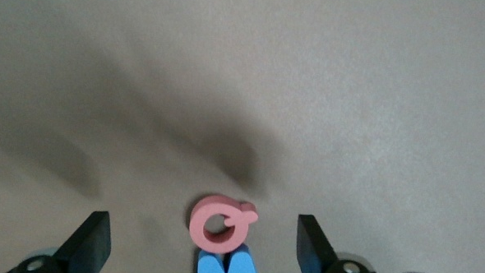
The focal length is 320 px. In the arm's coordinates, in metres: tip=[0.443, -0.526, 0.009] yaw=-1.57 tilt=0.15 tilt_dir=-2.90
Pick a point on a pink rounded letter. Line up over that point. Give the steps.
Pink rounded letter: pixel (239, 215)
Spot straight below the gripper: (205, 218)
Gap right in the image: about 0.019 m
Gap up in the image: about 0.002 m
Image right, in the arm's axes = (cos(yaw), sin(yaw)) = (cos(-1.57), sin(-1.57)) = (0.001, -1.000)
Image up, in the arm's axes = (-sin(yaw), cos(yaw)) = (1.000, 0.001)
Move = gap right * image right + gap up * image up = 0.019 * (0.001, -1.000) + 0.002 * (1.000, 0.001) = (0.002, -0.019) m
Target = tip + move = (0.443, -0.526) + (0.002, -0.019) = (0.445, -0.545) m
Length of the move = sqrt(0.002^2 + (-0.019)^2) = 0.019 m
Lined up before moving (within 0.02 m)? 0.019 < 0.02, so yes
